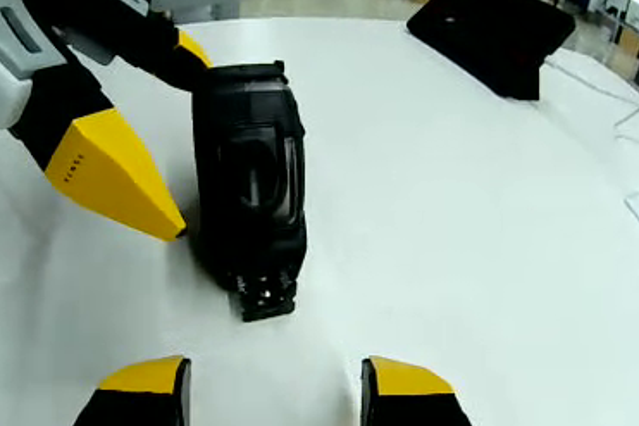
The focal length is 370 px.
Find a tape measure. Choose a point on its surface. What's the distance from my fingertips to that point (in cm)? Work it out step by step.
Where the fingertips would meet: pixel (287, 347), depth ≈ 12.5 cm
Tape measure: pixel (247, 171), depth ≈ 13.7 cm
Ahead = object depth − fingertip depth = 13.7 − 12.5 = 1.2 cm
Right of the fingertips ≈ -1.5 cm
Down from the fingertips ≈ -6.5 cm
Total distance = √(ahead² + right² + down²) = √(1.2² + (-1.5)² + (-6.5)²) = 6.8 cm
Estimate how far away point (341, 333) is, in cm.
15.5
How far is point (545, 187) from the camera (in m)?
0.24
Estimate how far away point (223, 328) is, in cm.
15.6
